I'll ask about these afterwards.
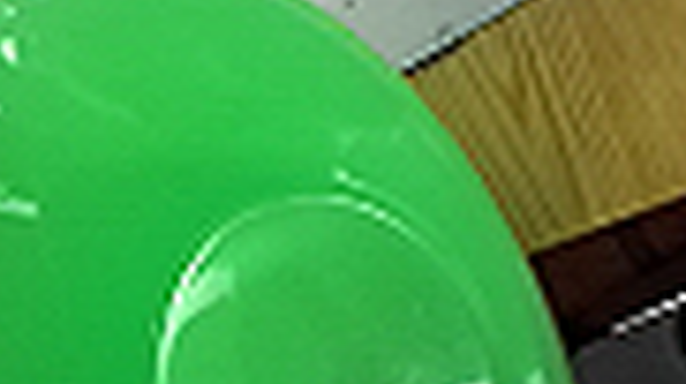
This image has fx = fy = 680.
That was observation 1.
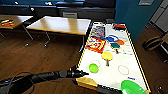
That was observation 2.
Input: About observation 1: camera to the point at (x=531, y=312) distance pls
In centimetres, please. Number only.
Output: 9
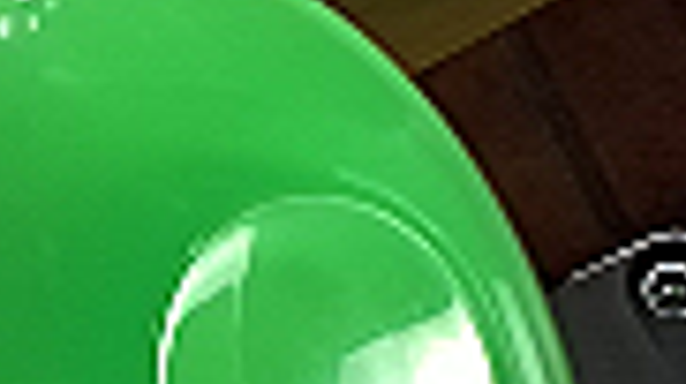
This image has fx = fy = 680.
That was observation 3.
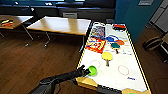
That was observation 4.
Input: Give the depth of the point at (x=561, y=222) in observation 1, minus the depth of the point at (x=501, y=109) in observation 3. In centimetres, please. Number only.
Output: -82
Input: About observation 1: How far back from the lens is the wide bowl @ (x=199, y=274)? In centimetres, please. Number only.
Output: 20
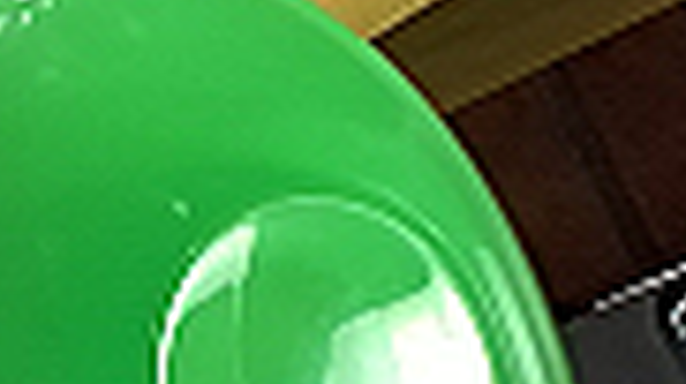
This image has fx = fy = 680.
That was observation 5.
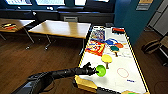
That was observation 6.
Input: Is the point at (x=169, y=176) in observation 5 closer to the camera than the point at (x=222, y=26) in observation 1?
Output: No.
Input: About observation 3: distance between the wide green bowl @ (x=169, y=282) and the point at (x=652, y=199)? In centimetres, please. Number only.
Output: 83
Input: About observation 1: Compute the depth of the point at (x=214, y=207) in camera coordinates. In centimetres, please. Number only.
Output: 19
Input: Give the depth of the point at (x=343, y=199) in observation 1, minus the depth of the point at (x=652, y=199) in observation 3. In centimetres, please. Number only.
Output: -71
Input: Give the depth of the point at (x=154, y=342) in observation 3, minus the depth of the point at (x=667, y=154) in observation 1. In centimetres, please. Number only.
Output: 4
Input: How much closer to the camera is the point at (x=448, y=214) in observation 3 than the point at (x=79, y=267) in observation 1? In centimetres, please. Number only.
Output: 8
